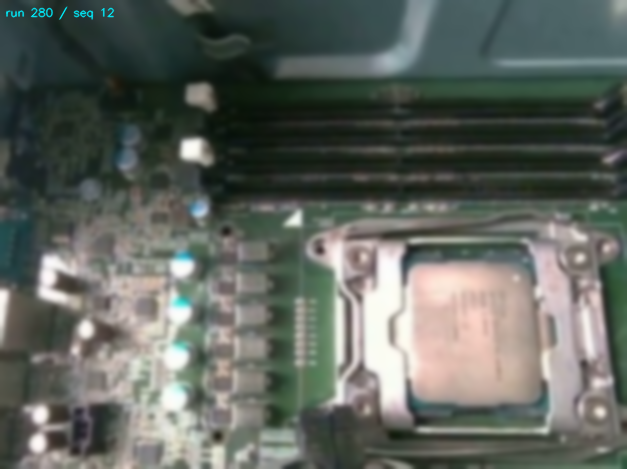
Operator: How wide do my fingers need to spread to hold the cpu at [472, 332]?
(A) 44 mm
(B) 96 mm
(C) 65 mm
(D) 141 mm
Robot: (A) 44 mm
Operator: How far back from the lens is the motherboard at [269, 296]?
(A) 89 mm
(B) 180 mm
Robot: (B) 180 mm
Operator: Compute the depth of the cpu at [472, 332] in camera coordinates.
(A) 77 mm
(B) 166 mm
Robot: (B) 166 mm
